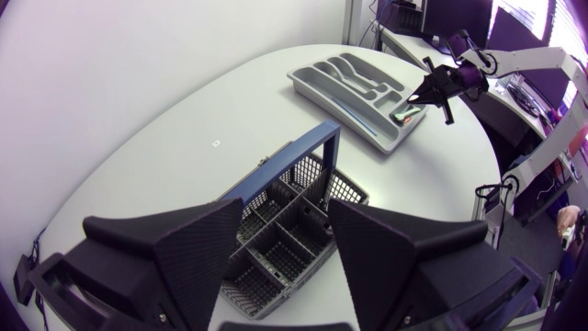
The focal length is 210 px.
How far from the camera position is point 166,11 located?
16.75 inches

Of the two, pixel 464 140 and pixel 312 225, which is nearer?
pixel 312 225

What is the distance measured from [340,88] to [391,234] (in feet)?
1.79

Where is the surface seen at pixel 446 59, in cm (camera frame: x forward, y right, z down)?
(85.0, 92.7, -52.3)

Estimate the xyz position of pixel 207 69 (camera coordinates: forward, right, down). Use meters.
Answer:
(0.656, -0.274, -0.283)

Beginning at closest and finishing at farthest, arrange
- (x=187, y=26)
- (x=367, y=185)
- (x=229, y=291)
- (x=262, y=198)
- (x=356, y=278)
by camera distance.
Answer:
(x=356, y=278), (x=229, y=291), (x=262, y=198), (x=367, y=185), (x=187, y=26)

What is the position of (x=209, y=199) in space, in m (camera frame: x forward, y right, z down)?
(0.396, -0.153, 0.099)

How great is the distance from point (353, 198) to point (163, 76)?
2.024 feet

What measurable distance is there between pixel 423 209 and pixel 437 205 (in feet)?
0.14

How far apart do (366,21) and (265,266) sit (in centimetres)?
156.9

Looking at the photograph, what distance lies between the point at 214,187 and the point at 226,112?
236mm

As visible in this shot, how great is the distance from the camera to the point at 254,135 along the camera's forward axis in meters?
0.50

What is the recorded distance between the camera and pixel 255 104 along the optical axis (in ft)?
1.90

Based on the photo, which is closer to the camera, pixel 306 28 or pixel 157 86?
pixel 157 86

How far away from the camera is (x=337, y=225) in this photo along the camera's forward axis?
3.86 inches

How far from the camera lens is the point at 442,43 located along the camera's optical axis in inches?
37.98

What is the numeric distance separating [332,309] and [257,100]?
0.54 meters

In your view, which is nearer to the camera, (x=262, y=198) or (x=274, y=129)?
(x=262, y=198)

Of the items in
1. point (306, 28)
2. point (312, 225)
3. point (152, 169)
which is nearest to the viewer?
point (312, 225)

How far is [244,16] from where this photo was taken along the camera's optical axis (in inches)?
25.30

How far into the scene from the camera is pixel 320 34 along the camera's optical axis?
3.404ft

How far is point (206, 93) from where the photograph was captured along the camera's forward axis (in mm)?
634

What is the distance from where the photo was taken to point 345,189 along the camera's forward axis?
300mm
